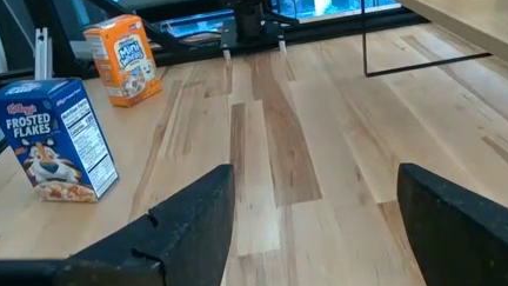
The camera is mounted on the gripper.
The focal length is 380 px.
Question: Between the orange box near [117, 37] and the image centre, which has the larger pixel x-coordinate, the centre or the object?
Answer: The centre.

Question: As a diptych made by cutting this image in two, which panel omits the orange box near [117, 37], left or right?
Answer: Right.

